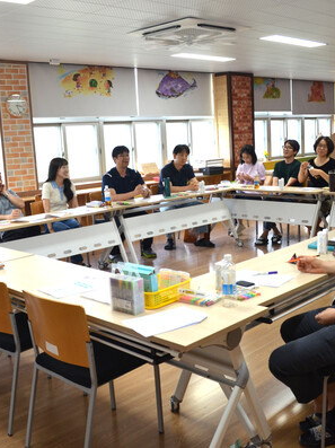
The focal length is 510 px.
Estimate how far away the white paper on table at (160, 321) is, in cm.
200.4
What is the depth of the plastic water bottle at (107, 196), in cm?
554.3
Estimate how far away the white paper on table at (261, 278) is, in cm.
250.3
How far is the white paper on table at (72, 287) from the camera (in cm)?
251.4
